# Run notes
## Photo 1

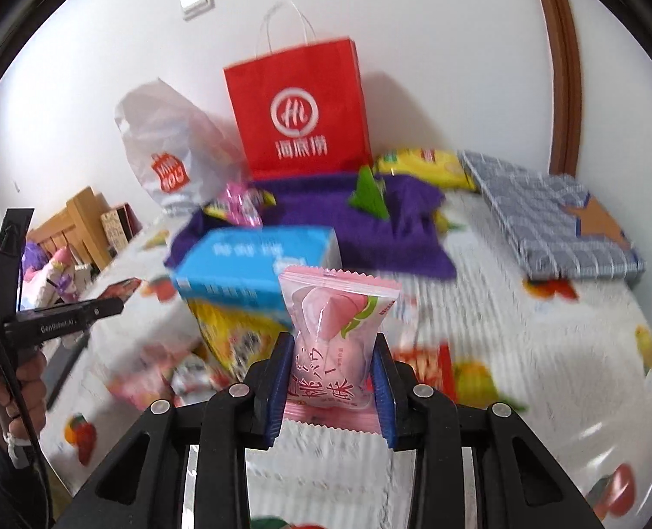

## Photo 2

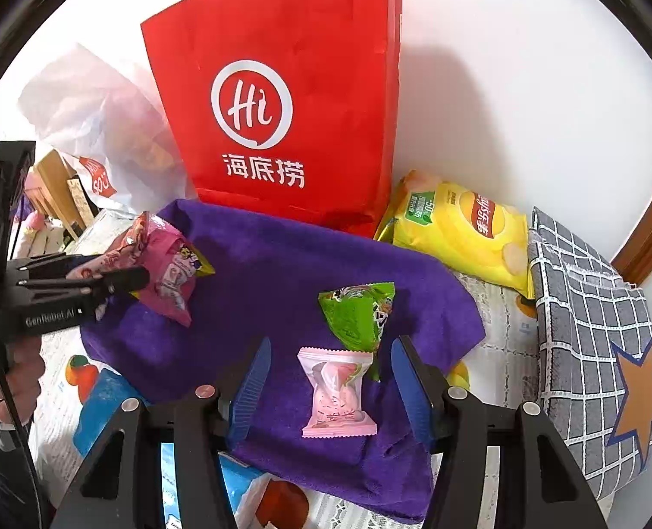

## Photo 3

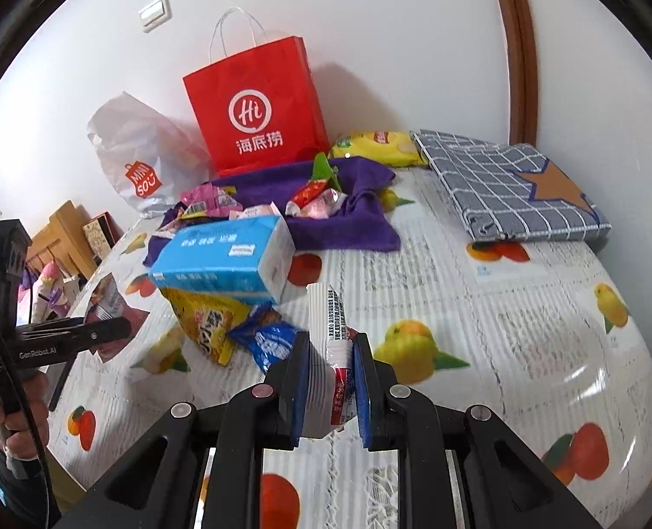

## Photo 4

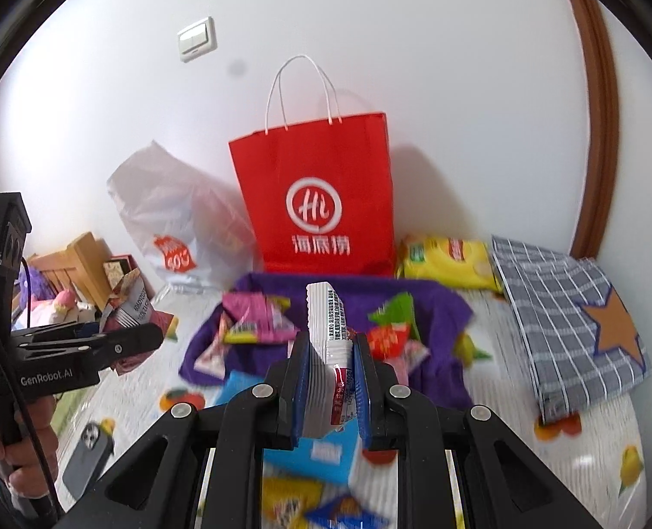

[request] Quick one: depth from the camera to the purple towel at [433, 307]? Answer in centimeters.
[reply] 35.0 cm
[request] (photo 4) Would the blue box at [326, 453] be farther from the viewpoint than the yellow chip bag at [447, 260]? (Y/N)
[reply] N
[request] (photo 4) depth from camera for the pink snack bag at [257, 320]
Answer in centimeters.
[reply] 34.3 cm
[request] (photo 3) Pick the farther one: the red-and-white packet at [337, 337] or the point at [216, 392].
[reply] The point at [216, 392]
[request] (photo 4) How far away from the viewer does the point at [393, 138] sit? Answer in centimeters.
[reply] 41.3 cm
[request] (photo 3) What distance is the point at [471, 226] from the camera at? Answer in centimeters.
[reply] 26.1 cm
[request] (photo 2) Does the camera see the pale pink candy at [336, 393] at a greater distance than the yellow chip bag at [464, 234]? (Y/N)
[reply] N
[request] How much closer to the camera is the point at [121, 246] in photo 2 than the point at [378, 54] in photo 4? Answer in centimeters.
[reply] 14.9 cm
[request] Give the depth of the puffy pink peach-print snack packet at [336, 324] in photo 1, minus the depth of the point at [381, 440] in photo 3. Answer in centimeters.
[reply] 3.6 cm
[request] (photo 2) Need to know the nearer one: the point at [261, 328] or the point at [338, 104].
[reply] The point at [338, 104]
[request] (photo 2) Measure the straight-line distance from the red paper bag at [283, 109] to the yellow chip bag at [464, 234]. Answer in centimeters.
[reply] 20.0 cm
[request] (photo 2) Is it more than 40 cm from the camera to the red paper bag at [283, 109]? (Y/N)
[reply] N
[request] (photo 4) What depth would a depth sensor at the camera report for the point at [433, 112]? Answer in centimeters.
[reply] 37.2 cm
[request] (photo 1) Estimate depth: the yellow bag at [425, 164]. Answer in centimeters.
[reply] 42.0 cm
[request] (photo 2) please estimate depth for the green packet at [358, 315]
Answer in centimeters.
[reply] 17.5 cm
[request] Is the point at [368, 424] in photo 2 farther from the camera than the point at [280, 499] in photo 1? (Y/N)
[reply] Y
